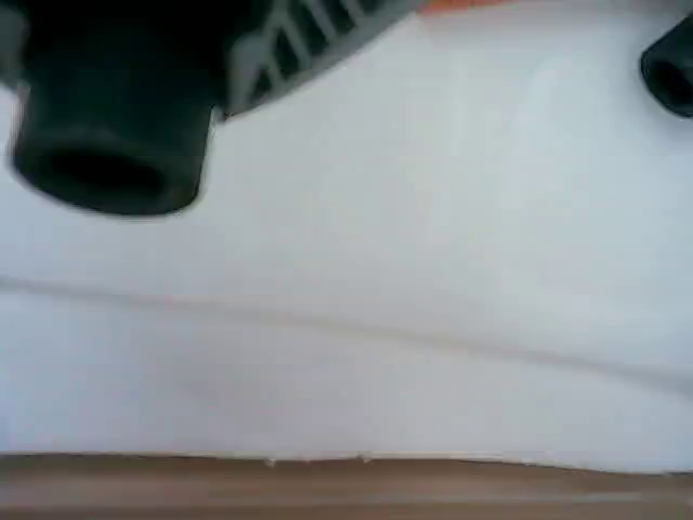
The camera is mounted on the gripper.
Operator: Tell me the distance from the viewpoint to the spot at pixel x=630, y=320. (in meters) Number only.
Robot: 0.189
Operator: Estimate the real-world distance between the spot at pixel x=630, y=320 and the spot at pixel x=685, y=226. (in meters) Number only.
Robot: 0.041
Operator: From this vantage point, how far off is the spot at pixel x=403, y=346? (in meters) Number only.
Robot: 0.207
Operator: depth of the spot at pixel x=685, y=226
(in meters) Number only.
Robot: 0.188
